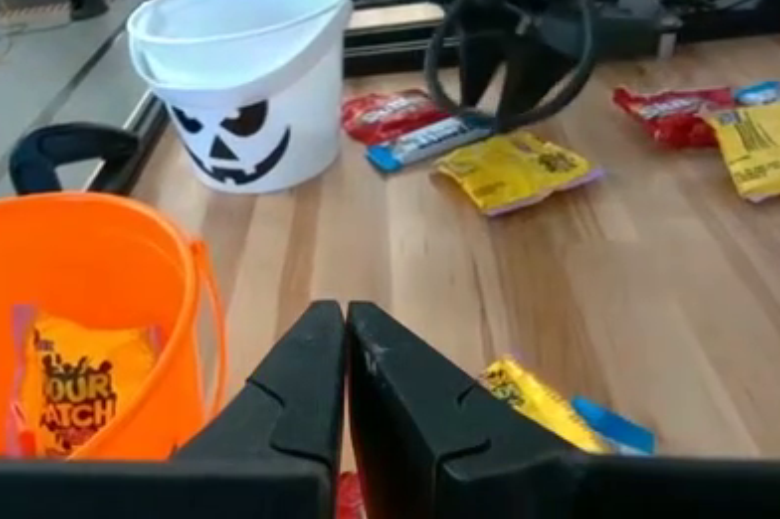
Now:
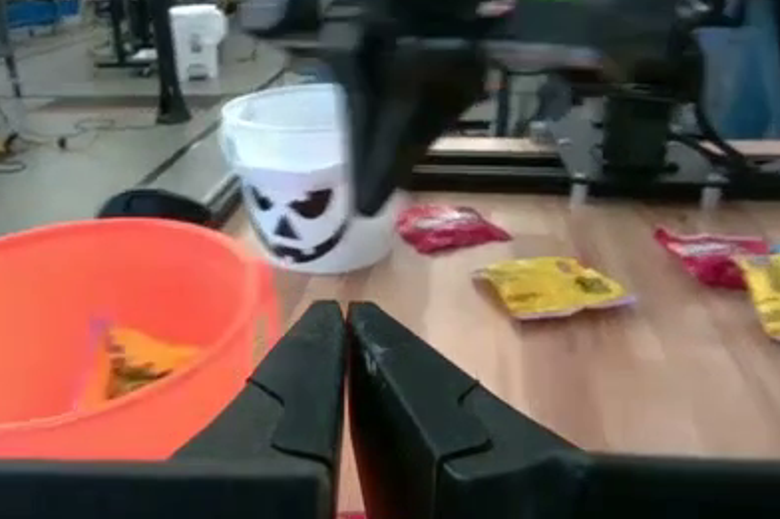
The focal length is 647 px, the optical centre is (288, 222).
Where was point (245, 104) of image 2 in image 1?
[152, 11]
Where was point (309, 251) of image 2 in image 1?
[250, 170]
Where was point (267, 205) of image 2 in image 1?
[196, 127]
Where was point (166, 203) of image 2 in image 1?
[85, 137]
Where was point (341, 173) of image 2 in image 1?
[274, 82]
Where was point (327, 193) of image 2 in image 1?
[262, 106]
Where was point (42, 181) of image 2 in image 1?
out of view
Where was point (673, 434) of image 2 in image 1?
[658, 324]
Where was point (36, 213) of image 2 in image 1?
out of view
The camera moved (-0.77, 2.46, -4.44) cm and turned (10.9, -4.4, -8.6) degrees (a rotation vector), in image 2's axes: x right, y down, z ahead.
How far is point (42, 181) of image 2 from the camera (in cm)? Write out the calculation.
Match in image 1: out of view, so can't triangulate
Depth by eye ≈ 339.4 cm
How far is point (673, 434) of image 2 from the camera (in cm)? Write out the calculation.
Match in image 1: (658, 324)
Lens distortion: small
Without the rotation = (658, 324) rotated by (-10.9, 4.4, 8.6) degrees = (721, 530)
Disparity in y = 530 - 434 = 96 px
Pixels from centre = 530 - 222 = 308 px
Depth = (focal length · move down - pixels from centre · move ahead) / disparity = (647 · 2.46 - 308 · (-4.44)) / 96 = (1591.62 - (-1367.52)) / 96 = 2959.14 / 96 = 30.8 cm
